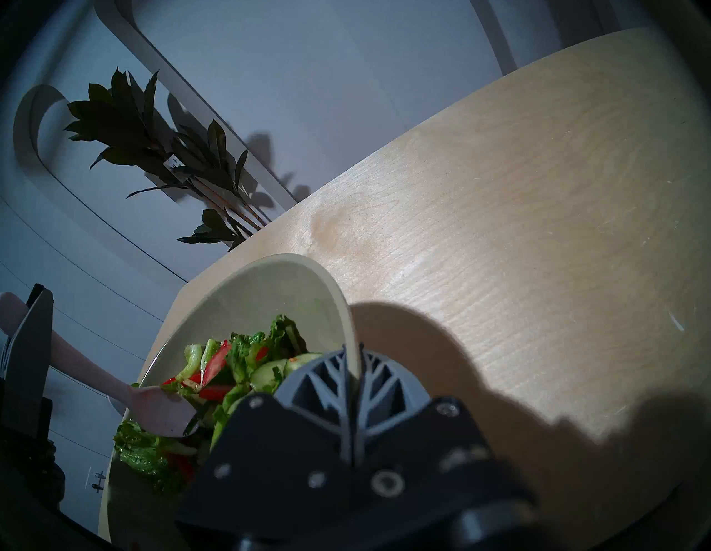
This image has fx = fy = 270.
- Is the spot at pixel (390, 86) farther from the camera than the spot at pixel (450, 135)?
A. Yes
B. No
- A
- Which of the spot at pixel (486, 165) and the spot at pixel (395, 21) is at the front, depth-wise?
A. the spot at pixel (395, 21)
B. the spot at pixel (486, 165)
- B
- Depth estimate for the spot at pixel (534, 182), please.
A. 38.1 centimetres
B. 21.8 centimetres
- B
- How far does the spot at pixel (134, 279) lie from the point of view of this shot?
A. 234.1 centimetres
B. 491.4 centimetres
- A
